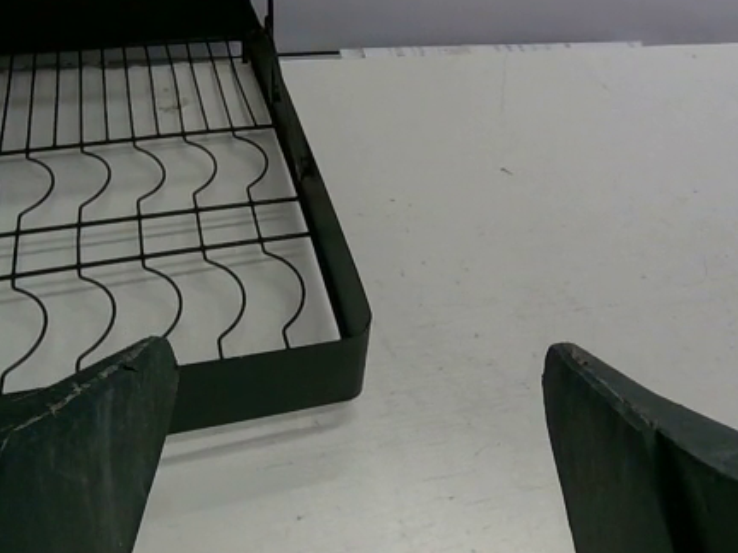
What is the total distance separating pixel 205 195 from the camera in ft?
1.489

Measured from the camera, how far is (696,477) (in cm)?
7.6

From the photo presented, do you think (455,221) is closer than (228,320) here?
No

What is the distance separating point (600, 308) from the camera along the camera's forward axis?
42.8 centimetres

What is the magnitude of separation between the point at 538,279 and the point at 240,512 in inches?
9.43

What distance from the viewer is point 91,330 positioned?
1.203ft

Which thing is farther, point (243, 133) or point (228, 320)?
point (243, 133)

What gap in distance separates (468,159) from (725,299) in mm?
208

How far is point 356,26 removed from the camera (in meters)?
0.630

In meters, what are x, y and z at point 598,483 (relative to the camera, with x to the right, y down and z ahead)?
(0.038, 0.034, 0.110)

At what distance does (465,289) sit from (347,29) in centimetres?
32.5

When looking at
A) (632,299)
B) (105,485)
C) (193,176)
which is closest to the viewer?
(105,485)

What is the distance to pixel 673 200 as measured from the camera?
0.510m

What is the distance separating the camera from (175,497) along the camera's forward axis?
322mm

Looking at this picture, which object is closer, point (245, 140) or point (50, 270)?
point (50, 270)

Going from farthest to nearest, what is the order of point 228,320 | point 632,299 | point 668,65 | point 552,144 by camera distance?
point 668,65
point 552,144
point 632,299
point 228,320

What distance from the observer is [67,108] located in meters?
0.511

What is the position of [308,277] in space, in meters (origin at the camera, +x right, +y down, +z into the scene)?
(-0.038, 0.001, 0.421)

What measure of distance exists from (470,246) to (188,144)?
216mm

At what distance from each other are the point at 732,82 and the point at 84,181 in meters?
0.588

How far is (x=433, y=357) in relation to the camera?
1.283 ft

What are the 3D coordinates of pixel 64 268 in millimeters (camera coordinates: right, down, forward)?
(-177, -4, 390)

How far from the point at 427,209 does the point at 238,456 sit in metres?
0.223
